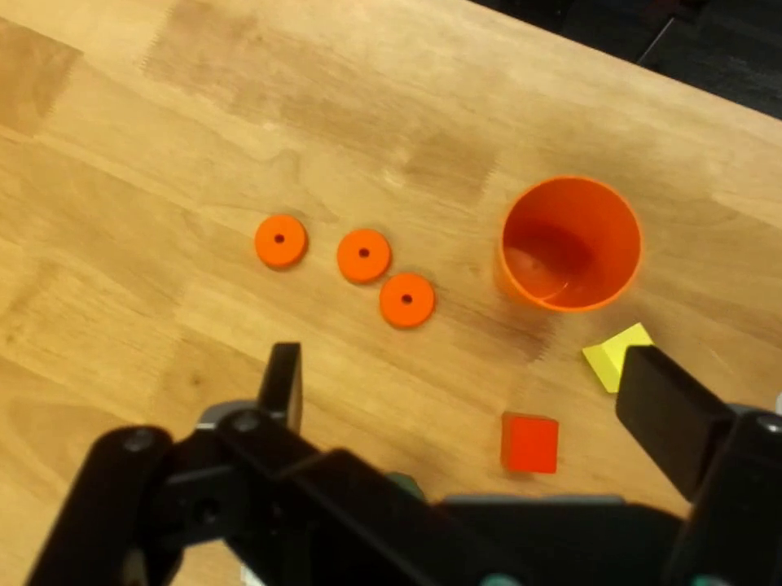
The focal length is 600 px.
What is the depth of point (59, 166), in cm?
44.3
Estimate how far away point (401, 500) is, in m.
0.087
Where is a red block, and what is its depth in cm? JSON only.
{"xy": [528, 430], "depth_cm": 36.7}
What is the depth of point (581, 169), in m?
0.417
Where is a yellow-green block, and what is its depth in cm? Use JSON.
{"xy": [604, 355], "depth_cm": 37.8}
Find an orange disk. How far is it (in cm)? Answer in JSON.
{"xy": [365, 253], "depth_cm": 41.8}
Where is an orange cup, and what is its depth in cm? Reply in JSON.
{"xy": [571, 233], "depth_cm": 39.3}
